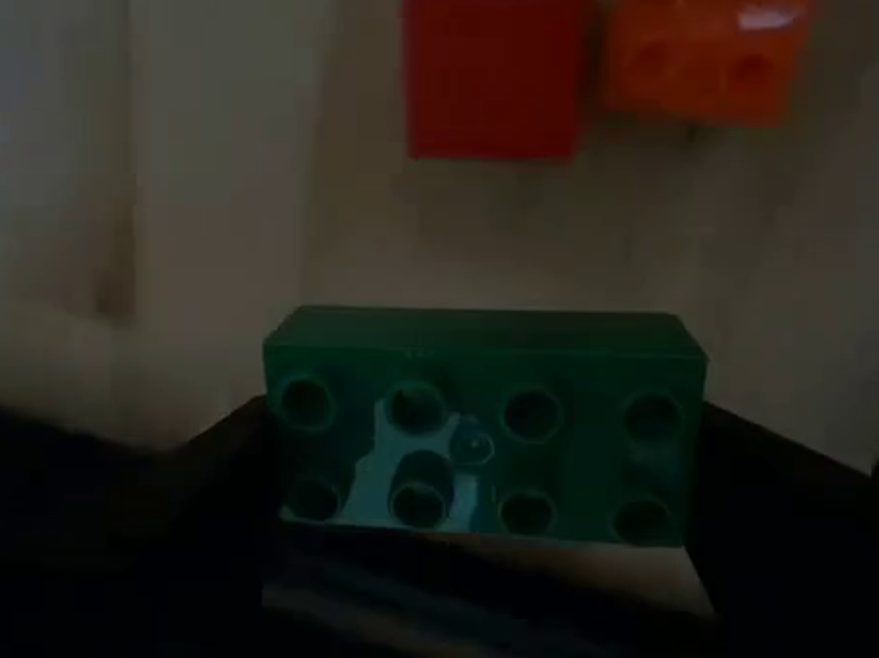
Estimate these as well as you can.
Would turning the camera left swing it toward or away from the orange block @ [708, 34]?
away from
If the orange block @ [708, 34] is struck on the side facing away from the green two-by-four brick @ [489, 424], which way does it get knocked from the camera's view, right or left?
left
